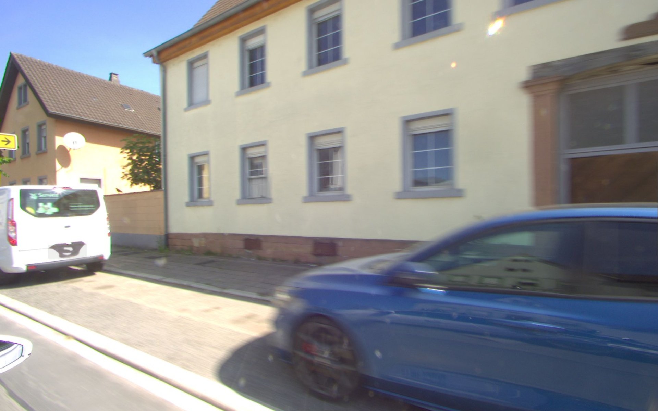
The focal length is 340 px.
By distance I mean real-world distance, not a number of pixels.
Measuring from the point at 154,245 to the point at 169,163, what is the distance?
2.95 metres

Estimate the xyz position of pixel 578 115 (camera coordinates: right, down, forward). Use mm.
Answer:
(4158, -1543, 5619)

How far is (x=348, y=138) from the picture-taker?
25.1ft

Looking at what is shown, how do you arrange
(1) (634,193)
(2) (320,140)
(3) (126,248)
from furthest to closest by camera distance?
1. (3) (126,248)
2. (2) (320,140)
3. (1) (634,193)

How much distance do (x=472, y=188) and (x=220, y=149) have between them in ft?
23.6

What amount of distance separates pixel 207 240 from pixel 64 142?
1287 centimetres

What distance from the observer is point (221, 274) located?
7.48 m

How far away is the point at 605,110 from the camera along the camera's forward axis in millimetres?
5435

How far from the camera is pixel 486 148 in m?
6.09

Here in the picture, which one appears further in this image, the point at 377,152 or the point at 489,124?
the point at 377,152

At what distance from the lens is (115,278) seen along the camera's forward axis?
731 cm

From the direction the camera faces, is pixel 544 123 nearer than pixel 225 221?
Yes

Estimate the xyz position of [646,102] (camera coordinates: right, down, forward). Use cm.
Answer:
(486, -160, 516)

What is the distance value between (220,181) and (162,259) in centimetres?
268

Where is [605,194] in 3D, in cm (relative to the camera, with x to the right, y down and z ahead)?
(445, -27, 544)

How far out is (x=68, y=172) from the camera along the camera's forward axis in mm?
17539

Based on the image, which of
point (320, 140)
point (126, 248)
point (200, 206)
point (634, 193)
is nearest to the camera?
point (634, 193)

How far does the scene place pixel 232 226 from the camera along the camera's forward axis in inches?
389

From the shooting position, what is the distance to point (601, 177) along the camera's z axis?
5467 millimetres

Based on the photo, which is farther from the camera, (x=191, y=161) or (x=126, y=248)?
(x=126, y=248)

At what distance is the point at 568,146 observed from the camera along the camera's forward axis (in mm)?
5705

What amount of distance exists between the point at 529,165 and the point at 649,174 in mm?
1617

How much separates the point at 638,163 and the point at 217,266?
8.47 m
